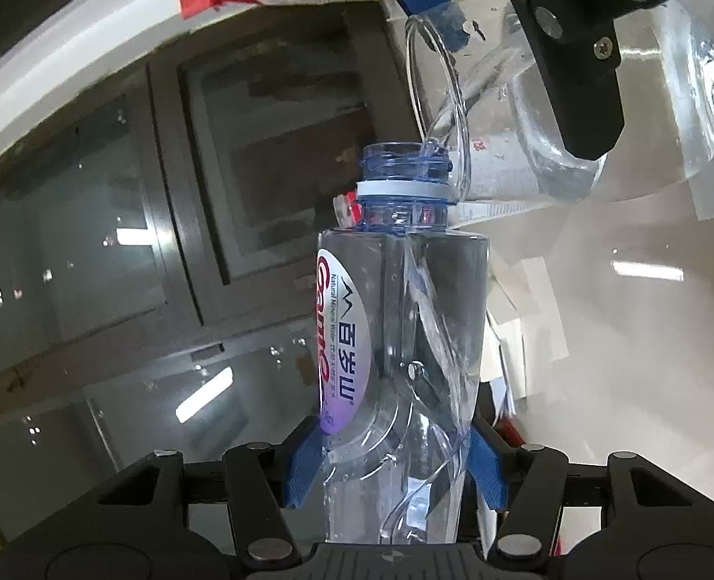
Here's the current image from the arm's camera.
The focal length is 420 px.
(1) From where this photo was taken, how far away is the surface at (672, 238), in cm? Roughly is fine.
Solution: 18 centimetres.
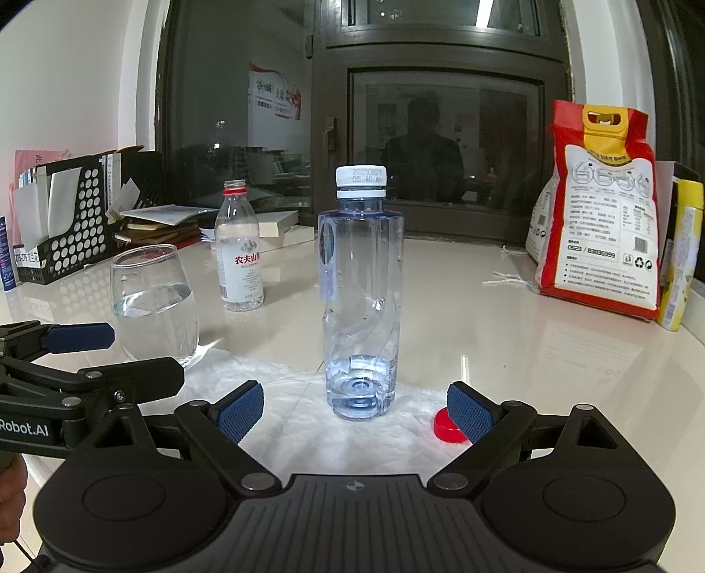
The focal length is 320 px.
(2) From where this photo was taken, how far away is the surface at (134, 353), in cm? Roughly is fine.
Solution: 25 centimetres.
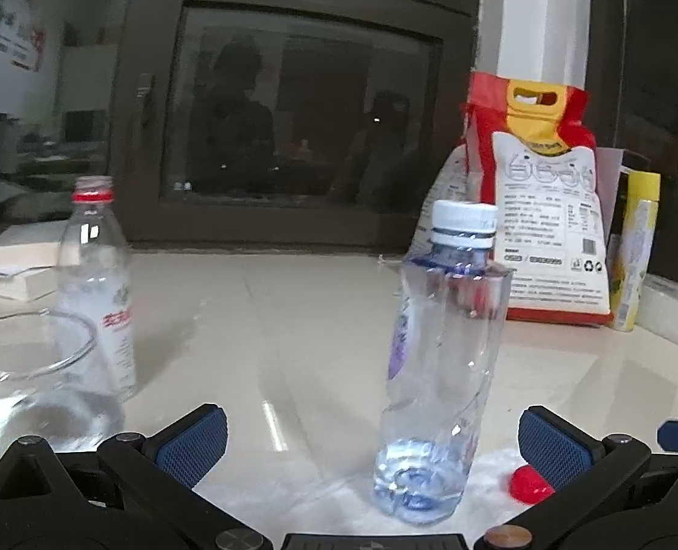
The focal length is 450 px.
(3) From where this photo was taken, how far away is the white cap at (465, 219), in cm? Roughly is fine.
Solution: 21 centimetres.
